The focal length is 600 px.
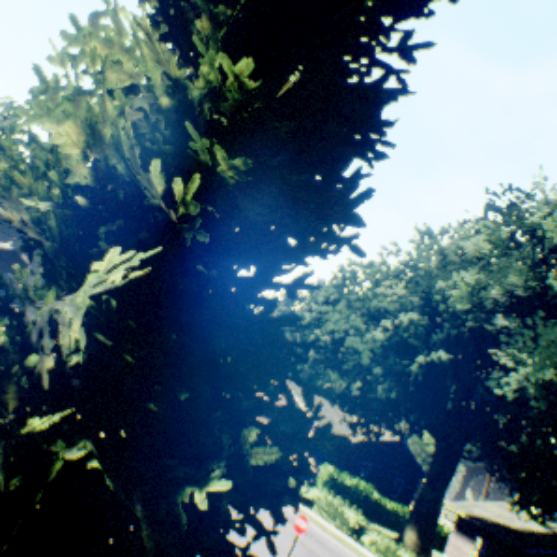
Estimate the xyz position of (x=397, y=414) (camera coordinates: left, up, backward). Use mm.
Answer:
(-6824, -7859, -39460)

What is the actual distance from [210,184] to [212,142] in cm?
51

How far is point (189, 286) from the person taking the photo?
287 inches

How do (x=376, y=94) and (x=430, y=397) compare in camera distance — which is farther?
(x=430, y=397)

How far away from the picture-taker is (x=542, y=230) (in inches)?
1474

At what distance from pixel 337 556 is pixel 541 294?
2077cm

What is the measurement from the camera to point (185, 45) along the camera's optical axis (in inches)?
347

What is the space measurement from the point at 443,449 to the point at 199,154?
3576 centimetres

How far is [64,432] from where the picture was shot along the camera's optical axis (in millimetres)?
6226

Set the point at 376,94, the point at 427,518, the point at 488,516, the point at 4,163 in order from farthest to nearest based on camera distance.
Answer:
1. the point at 488,516
2. the point at 427,518
3. the point at 376,94
4. the point at 4,163

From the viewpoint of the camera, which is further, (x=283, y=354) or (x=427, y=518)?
(x=427, y=518)

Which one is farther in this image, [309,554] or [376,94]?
[309,554]

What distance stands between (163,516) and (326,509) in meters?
32.9

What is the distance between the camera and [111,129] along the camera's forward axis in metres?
6.91

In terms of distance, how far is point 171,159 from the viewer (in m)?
8.12

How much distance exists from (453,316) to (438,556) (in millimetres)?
23809

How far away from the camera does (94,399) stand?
690 centimetres

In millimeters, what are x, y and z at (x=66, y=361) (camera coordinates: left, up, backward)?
(2627, -996, -7252)

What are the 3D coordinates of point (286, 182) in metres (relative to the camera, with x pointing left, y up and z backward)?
(-0.08, 1.42, -8.61)

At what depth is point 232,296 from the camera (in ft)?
24.0

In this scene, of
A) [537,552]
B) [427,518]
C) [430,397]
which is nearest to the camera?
[430,397]

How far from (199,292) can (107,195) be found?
181 centimetres

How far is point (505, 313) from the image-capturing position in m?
38.0
